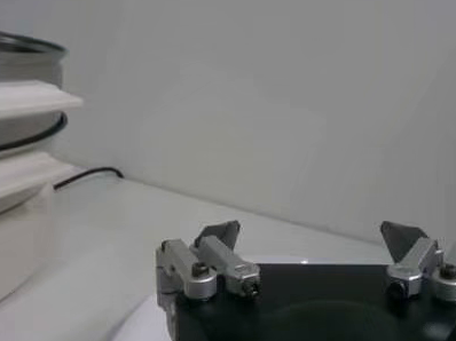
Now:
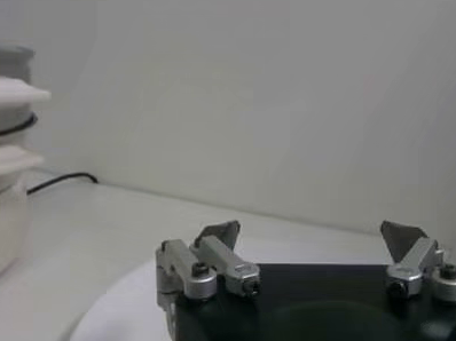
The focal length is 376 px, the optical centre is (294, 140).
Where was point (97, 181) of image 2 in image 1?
[123, 176]
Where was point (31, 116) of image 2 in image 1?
[61, 116]
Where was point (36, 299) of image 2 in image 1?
[61, 311]
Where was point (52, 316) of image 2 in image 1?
[77, 333]
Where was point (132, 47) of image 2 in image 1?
[163, 41]
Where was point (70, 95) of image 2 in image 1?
[98, 87]
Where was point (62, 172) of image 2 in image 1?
[89, 166]
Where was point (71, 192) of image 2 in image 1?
[97, 188]
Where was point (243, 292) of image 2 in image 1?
on the gripper
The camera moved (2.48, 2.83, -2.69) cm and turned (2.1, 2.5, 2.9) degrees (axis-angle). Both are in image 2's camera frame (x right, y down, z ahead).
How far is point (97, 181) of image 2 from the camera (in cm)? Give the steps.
Match in image 1: (123, 176)
Lens distortion: small
Corrected for the turn = (123, 176) rotated by (-2.1, -2.5, -2.9) degrees = (104, 200)
Parallax in y = 200 − 181 = 19 px
Pixels from centre = 200 − 140 = 60 px
Depth = (focal length × move down − pixels from centre × move ahead) ÷ parallax = (376 × 2.83 − 60 × (-2.69)) ÷ 19 = (1064.08 − (-161.4)) ÷ 19 = 1225.48 ÷ 19 = 64.5 cm
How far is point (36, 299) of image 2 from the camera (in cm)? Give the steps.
Match in image 1: (61, 311)
Lens distortion: small
Corrected for the turn = (61, 311) rotated by (-2.1, -2.5, -2.9) degrees = (43, 346)
Parallax in y = 346 − 299 = 47 px
Pixels from centre = 346 − 140 = 206 px
Depth = (focal length × move down − pixels from centre × move ahead) ÷ parallax = (376 × 2.83 − 206 × (-2.69)) ÷ 47 = (1064.08 − (-554.14)) ÷ 47 = 1618.22 ÷ 47 = 34.4 cm
